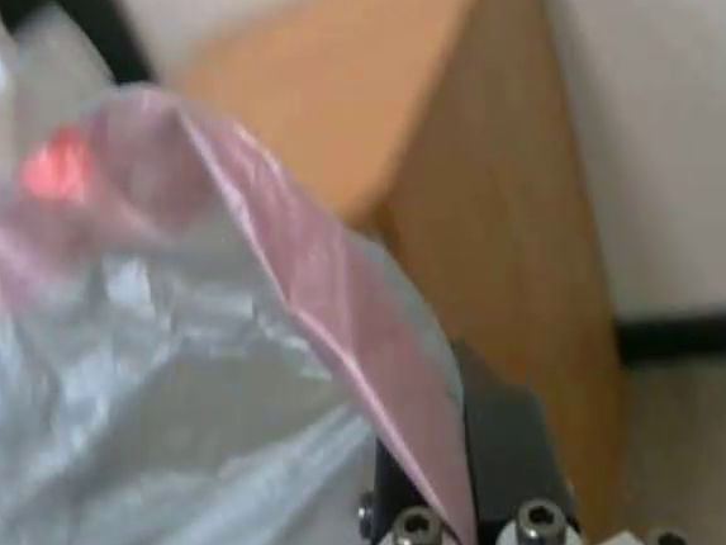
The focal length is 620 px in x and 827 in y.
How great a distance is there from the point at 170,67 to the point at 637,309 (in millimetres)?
599

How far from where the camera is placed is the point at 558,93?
56.3cm

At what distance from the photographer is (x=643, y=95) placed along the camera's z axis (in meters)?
0.56

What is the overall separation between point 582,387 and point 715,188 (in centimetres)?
19.9

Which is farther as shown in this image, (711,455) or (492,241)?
(711,455)

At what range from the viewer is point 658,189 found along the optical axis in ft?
1.99

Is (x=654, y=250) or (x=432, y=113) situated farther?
(x=654, y=250)

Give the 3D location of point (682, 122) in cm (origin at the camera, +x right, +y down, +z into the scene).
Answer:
(30.0, -10.6, 56.3)

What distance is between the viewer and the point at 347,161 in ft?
1.07

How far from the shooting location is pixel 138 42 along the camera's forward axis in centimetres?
76.9

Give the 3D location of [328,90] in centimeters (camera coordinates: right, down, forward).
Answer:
(-2.1, -8.8, 40.6)

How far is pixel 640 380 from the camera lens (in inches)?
27.14

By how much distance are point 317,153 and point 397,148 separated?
2.34 inches

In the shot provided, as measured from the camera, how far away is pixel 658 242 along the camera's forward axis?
63.7 centimetres

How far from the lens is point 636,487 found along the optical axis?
0.61 m

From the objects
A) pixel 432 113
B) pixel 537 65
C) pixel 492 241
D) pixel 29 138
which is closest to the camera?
pixel 432 113

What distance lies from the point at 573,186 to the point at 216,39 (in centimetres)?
38.0

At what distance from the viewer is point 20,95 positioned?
614 mm

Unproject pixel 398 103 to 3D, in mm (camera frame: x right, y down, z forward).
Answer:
(20, -69, 340)

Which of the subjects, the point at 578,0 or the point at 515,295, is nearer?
the point at 515,295

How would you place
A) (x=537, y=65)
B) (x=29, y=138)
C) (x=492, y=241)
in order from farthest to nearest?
(x=29, y=138) > (x=537, y=65) > (x=492, y=241)

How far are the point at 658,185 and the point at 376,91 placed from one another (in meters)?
0.37

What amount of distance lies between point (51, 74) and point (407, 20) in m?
0.43
